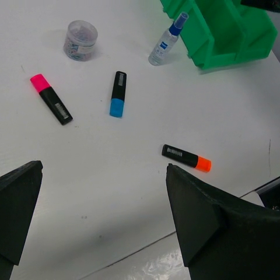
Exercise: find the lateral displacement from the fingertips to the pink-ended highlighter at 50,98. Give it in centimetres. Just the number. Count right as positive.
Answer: -10.5
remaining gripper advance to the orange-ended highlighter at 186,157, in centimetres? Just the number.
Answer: 18.2
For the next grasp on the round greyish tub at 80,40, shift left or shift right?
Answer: left
